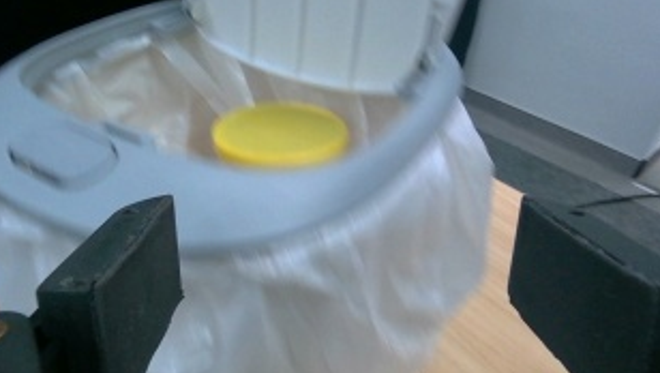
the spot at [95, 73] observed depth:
238 mm.
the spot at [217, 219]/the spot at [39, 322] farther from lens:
The spot at [217, 219].
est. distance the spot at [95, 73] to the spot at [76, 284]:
208 mm.
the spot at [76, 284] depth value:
64 mm.
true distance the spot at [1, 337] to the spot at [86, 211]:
78 mm.
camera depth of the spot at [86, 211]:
130 mm.
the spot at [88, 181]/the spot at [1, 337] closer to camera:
The spot at [1, 337].
